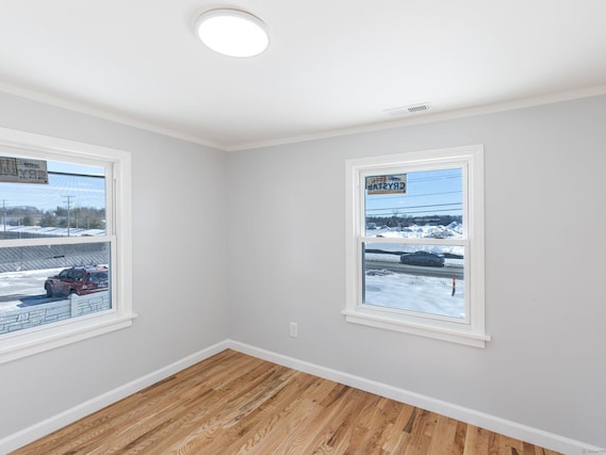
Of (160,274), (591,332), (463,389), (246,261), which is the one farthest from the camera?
(246,261)

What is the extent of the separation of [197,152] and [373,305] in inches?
93.9

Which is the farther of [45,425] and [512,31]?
[45,425]

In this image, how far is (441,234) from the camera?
8.73ft

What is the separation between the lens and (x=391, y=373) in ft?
9.11

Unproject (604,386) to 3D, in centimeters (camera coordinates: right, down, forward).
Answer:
(193, 102, 206)

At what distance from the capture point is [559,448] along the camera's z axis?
213 cm

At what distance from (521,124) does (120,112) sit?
3.04 meters

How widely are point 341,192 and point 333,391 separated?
1.83 m

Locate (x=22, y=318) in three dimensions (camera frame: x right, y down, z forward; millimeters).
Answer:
(-2006, 648, 2217)

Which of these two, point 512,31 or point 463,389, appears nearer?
point 512,31

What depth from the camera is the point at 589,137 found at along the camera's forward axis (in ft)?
6.80

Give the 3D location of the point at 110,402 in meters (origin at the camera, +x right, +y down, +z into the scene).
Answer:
(-1.60, 1.45, 2.58)

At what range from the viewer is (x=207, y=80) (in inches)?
76.5

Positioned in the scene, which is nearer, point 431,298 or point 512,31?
point 512,31

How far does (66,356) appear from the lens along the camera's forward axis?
2337mm

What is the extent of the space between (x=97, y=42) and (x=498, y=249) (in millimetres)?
2792

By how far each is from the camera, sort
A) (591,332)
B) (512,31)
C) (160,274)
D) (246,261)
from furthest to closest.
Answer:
(246,261)
(160,274)
(591,332)
(512,31)

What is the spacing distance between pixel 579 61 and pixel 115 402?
396 cm

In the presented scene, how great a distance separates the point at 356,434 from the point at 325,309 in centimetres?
108

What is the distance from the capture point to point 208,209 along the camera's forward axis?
350cm

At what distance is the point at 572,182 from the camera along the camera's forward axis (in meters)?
2.12

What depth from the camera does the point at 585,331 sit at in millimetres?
2099
